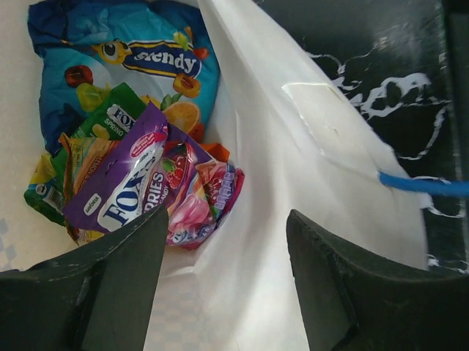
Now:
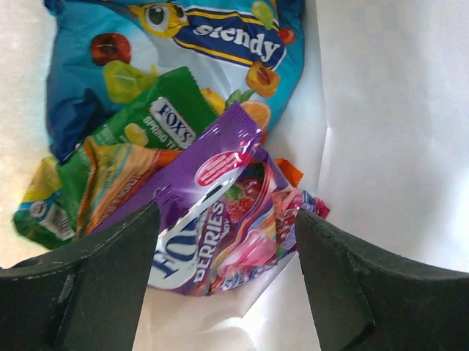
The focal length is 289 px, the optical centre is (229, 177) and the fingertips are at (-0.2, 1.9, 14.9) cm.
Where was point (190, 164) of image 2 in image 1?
[127, 145]
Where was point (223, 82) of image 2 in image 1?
[157, 90]
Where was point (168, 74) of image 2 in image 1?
[115, 89]
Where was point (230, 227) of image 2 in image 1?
[169, 191]
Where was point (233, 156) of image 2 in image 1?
[151, 136]
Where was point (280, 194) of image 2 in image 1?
[206, 166]
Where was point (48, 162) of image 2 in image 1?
[45, 157]
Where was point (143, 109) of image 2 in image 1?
[103, 113]
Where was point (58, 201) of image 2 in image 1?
[55, 185]
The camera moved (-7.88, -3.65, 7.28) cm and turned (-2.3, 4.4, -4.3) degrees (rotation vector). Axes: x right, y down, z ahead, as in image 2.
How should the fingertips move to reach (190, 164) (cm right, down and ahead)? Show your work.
Same point in image 1: (127, 145)
Lens distortion: small
Corrected for the turn = (127, 145) rotated by (2.3, -4.4, 4.3) degrees = (104, 123)
Parallax in x = 104 - 190 = -86 px
Pixels from centre = 104 - 229 = -125 px
Depth = (focal length * move right - pixels from centre * move ahead) / parallax = (289 * (-7.88) - (-125) * 7.28) / (-86) = (-2277.32 - (-910)) / (-86) = -1367.32 / (-86) = 15.9 cm
Right of the camera = (x - centre x) * depth / focal length = (190 - 229) * 15.9 / 289 = -2.1 cm
Down from the camera = (y - centre y) * depth / focal length = (164 - 177) * 15.9 / 289 = -0.7 cm
Offset = (right, down, depth) - fingertips = (-2.1, -0.7, 15.9) - (-0.2, 1.9, 14.9) = (-1.9, -2.6, 1.0) cm
Is that point where the fingertips would close? no
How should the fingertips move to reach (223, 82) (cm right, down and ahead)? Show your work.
Same point in image 1: (157, 90)
Lens distortion: small
Corrected for the turn = (157, 90) rotated by (2.3, -4.4, 4.3) degrees = (139, 69)
Parallax in x = 139 - 223 = -84 px
Pixels from centre = 139 - 229 = -90 px
Depth = (focal length * move right - pixels from centre * move ahead) / parallax = (289 * (-7.88) - (-90) * 7.28) / (-84) = (-2277.32 - (-655.2)) / (-84) = -1622.12 / (-84) = 19.3 cm
Right of the camera = (x - centre x) * depth / focal length = (223 - 229) * 19.3 / 289 = -0.4 cm
Down from the camera = (y - centre y) * depth / focal length = (82 - 177) * 19.3 / 289 = -6.3 cm
Offset = (right, down, depth) - fingertips = (-0.4, -6.3, 19.3) - (-0.2, 1.9, 14.9) = (-0.2, -8.2, 4.4) cm
Is that point where the fingertips would close? no
